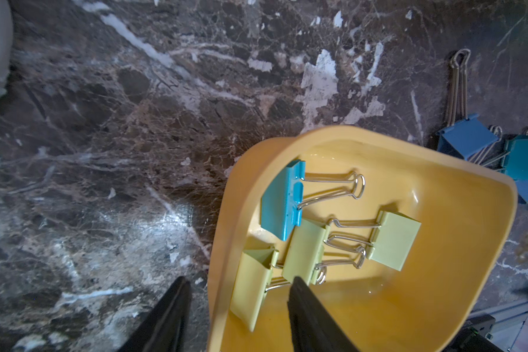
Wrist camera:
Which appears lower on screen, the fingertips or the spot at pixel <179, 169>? the fingertips
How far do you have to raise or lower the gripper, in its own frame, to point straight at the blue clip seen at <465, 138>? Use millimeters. 28 up
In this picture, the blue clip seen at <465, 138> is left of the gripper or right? right
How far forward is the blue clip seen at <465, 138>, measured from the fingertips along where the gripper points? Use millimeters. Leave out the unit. 130
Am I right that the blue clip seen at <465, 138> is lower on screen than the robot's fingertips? no
